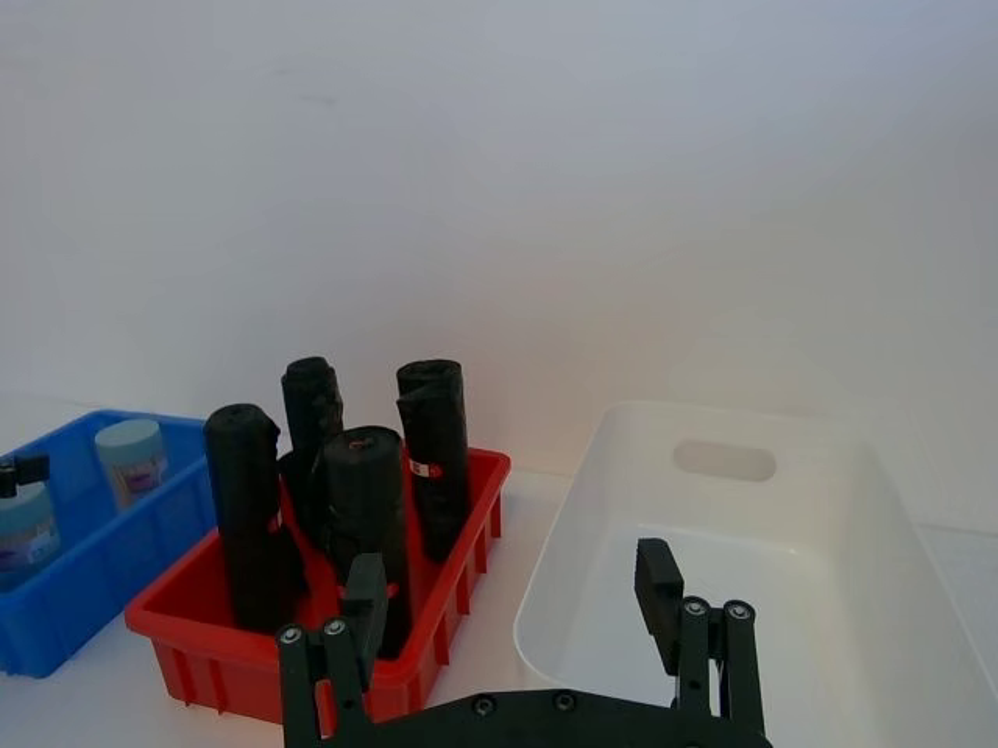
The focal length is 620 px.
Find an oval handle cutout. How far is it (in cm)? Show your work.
Position in the image: (705, 458)
Edges: (674, 454), (775, 467)
Size in the image = √((775 − 674)² + (467 − 454)²) = 102 px
Actual size ≈ 7.6 cm
Distance = focal length × actual size / size in the image = 620 × 7.6 / 102 = 46.2 cm
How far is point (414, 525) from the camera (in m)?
0.514
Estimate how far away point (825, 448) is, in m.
0.454
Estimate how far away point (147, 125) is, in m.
0.595
